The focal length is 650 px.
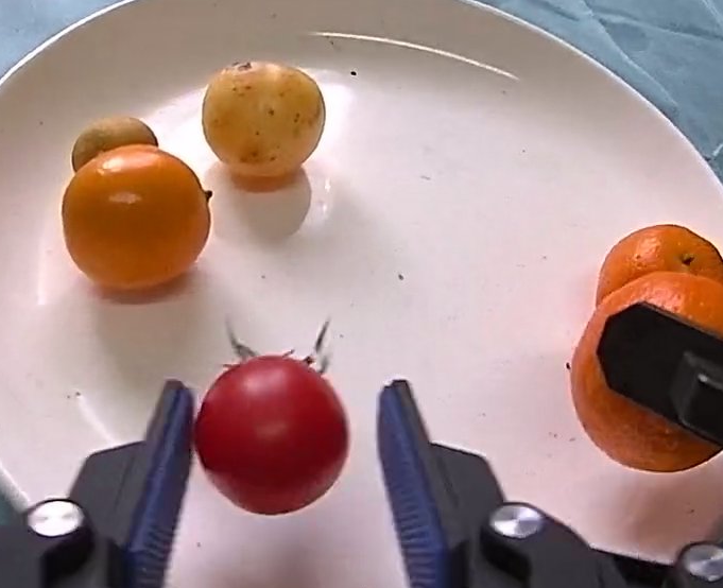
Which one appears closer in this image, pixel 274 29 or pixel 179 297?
pixel 179 297

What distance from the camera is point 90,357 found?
158 mm

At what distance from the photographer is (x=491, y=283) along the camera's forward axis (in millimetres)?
201

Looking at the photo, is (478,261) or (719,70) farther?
(719,70)

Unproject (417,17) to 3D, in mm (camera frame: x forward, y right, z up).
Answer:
(255, 26, 114)

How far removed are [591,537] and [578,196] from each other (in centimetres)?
12.8

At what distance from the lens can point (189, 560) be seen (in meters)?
0.13

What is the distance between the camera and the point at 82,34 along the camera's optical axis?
200mm

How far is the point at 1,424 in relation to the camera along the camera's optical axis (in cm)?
11.9

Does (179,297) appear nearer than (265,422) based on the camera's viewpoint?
No

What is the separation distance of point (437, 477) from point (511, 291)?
114 mm

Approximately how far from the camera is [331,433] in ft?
0.39

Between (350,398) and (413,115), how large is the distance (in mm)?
123

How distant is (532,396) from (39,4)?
9.48 inches

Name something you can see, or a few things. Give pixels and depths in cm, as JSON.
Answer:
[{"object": "red tomato", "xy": [273, 434], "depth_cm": 11.2}, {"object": "white plate", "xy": [496, 153], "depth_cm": 23.8}]

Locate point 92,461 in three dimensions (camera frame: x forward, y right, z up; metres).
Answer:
(0.095, -0.042, -0.027)

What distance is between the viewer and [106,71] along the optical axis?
0.20m

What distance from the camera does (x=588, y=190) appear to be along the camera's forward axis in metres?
0.23
